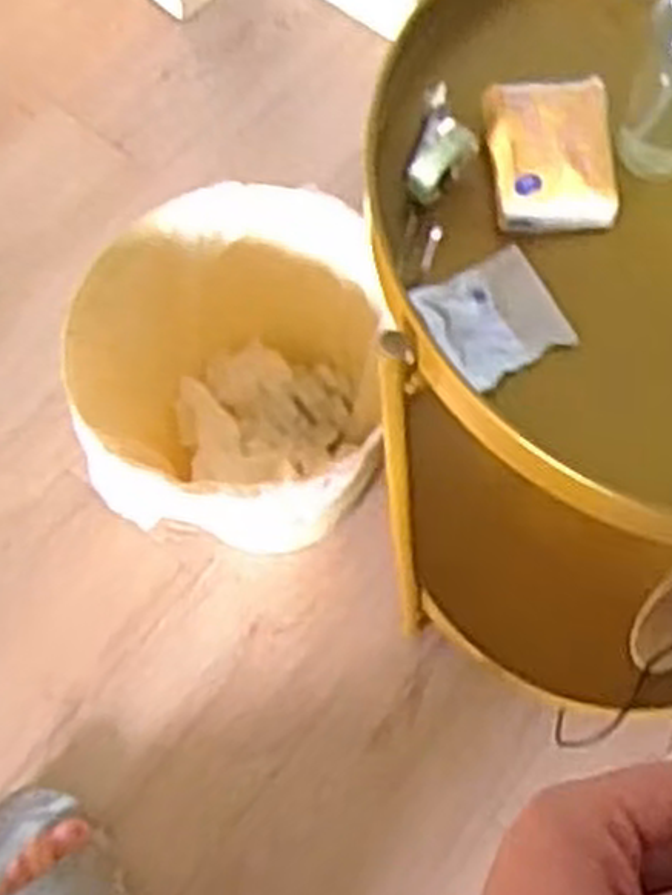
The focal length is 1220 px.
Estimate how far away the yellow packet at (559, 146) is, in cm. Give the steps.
Edge pixels: (550, 82), (550, 234)
Actual size ≈ 7.3 cm
Size in the image = 234 − 82 = 152 px
Distance from the camera = focal length × actual size / size in the image = 1220 × 7.3 / 152 = 58.6 cm
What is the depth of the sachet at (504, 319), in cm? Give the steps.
Edge pixels: (437, 348), (547, 288)
Actual size ≈ 5.8 cm
Size in the image = √((547 − 437)² + (348 − 288)²) = 125 px
Distance from the camera = focal length × actual size / size in the image = 1220 × 5.8 / 125 = 56.6 cm
